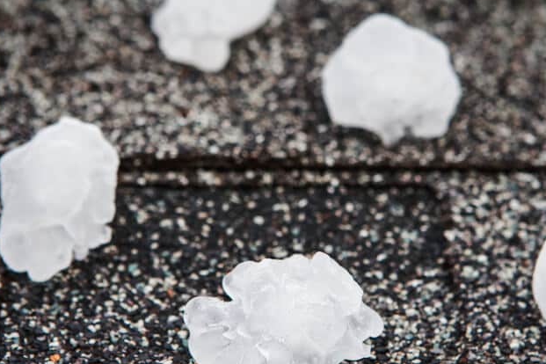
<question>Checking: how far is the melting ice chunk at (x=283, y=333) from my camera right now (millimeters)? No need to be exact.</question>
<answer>299</answer>
